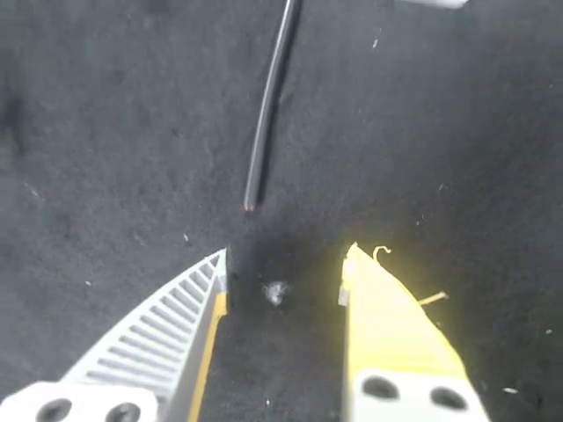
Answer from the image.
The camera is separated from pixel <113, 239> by 134 mm.
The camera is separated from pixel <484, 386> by 139 mm.
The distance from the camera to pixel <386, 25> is 128 mm.
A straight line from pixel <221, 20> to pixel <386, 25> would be 52 mm long.
